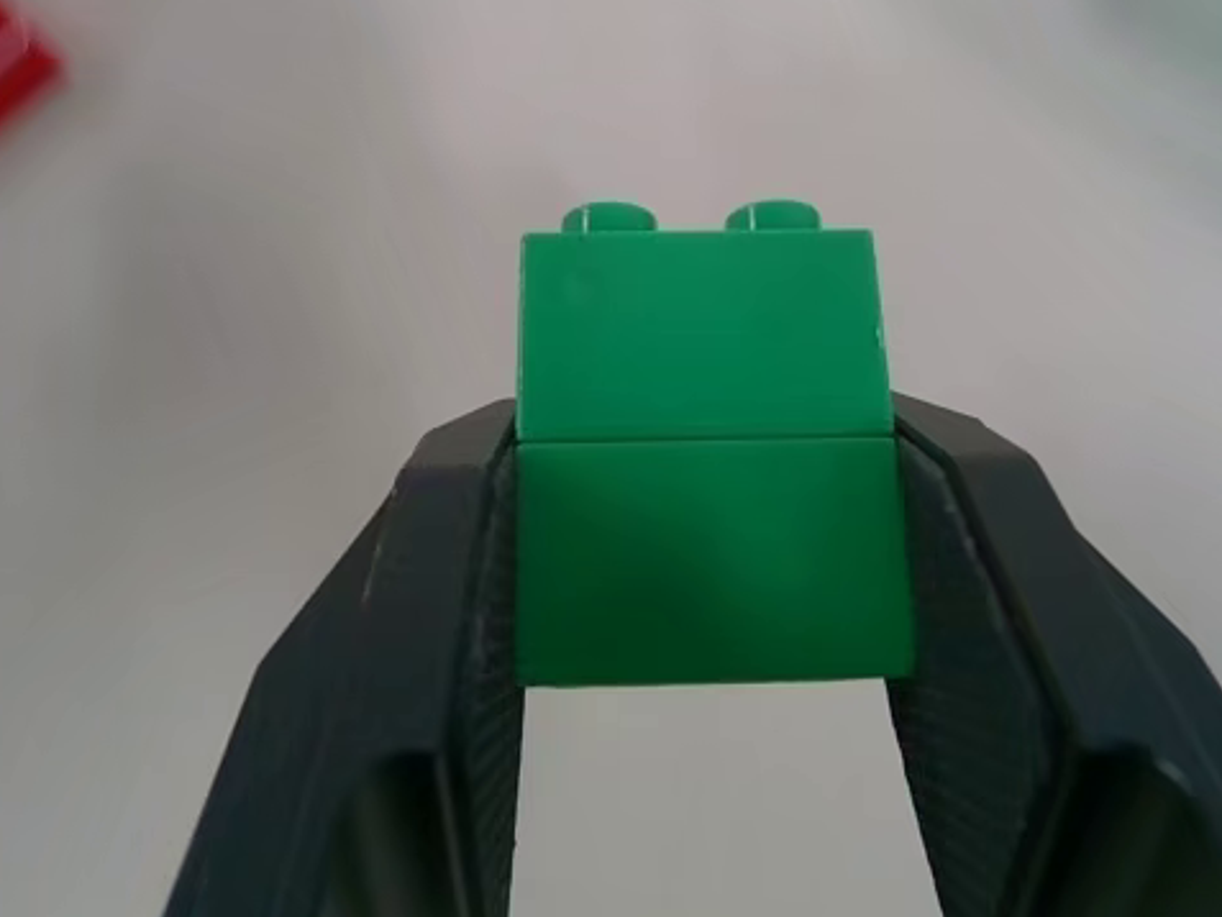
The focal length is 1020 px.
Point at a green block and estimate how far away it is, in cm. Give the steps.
Location: (677, 562)
Edge pixels: (710, 440), (715, 678)
Size in pixels = sqrt((715 - 710)^2 + (678 - 440)^2) = 238 px
Actual size ≈ 1.9 cm
Distance from the camera = focal length * actual size / size in pixels = 1020 * 1.9 / 238 = 8.1 cm
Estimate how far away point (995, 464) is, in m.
0.076
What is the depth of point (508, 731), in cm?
7.4
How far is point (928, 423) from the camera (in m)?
0.085
